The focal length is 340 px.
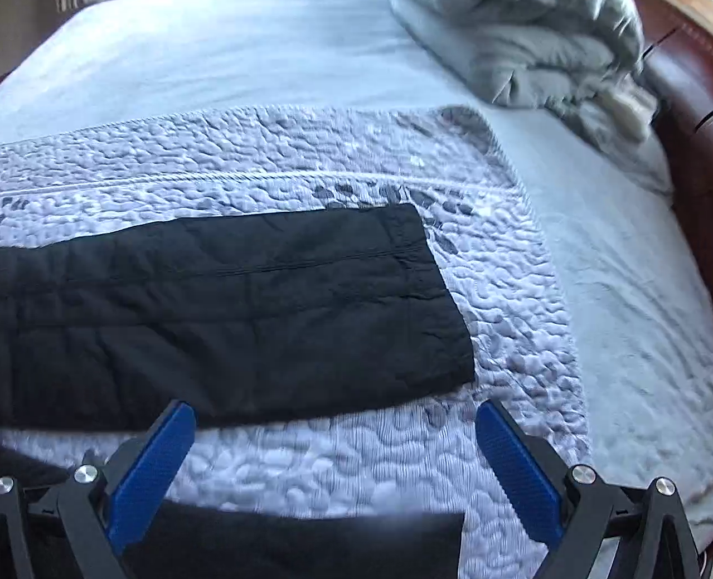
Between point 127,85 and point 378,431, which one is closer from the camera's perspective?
point 378,431

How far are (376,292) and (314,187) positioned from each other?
15.3cm

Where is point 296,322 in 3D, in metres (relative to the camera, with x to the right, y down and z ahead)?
(-0.049, 0.027, 0.275)

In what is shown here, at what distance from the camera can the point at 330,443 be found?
0.241m

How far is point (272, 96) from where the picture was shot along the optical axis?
1.496ft

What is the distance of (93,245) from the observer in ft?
0.888

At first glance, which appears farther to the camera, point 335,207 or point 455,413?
point 335,207

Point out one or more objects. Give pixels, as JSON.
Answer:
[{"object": "folded grey duvet", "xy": [517, 27]}, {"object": "dark wooden headboard", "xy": [711, 127]}]

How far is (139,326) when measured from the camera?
242mm

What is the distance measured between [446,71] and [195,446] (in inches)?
29.93

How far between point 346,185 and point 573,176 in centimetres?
42.0

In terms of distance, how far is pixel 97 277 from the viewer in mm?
254

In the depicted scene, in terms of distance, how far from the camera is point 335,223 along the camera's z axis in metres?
0.335

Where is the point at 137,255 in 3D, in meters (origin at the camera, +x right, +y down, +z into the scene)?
(-0.204, -0.035, 0.275)

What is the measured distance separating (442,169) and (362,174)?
0.111 metres

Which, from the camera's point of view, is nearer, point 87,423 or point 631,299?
point 87,423

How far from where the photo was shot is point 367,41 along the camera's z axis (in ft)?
2.016

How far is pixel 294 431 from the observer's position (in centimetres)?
24.0
